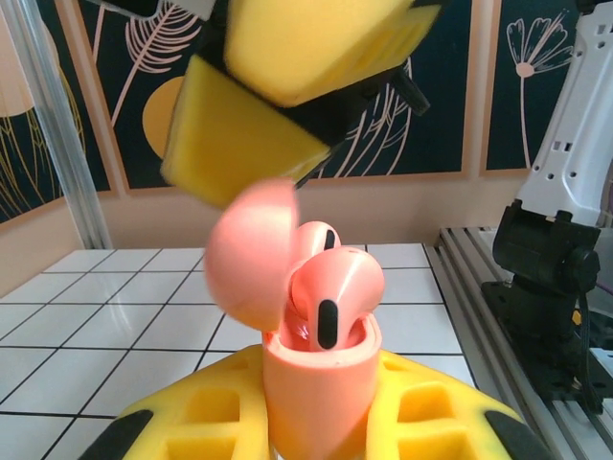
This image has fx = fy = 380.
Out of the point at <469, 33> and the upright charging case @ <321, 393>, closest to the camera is the upright charging case @ <321, 393>.
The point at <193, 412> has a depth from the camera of 2.6 in.
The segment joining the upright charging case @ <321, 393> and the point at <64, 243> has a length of 33.7 in.
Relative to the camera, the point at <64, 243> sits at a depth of 30.0 in.
